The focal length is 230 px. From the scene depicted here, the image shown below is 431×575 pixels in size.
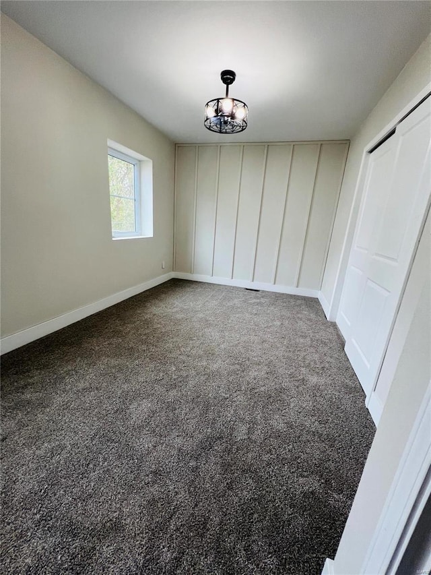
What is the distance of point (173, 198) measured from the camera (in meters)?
4.29

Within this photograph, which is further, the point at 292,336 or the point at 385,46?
the point at 292,336

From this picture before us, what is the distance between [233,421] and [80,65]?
3.26 metres

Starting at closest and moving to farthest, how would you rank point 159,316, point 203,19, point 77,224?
point 203,19, point 77,224, point 159,316

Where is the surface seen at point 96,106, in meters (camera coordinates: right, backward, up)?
(-1.26, -2.43, 1.92)

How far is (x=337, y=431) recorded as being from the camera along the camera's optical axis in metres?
1.41

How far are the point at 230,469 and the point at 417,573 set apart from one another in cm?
88

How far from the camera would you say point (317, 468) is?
1.18 meters

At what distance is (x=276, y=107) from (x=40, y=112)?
7.69ft

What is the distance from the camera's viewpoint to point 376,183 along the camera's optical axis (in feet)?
7.08

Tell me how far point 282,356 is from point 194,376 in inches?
34.5

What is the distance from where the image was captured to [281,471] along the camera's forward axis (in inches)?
45.4

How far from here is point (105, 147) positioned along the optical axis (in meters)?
2.62

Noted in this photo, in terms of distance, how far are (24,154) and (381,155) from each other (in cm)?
311

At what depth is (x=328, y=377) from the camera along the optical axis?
6.24 feet

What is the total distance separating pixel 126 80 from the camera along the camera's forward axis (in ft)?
7.45

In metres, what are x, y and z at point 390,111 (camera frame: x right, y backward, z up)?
(1.54, -2.02, 1.55)

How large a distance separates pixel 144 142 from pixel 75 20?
5.37ft

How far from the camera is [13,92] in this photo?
1.74 meters

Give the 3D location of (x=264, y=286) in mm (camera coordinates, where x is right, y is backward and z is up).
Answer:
(917, -4234, 12)

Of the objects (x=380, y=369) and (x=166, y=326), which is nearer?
(x=380, y=369)

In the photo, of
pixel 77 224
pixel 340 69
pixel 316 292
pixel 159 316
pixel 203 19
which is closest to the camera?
pixel 203 19

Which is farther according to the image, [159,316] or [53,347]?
[159,316]
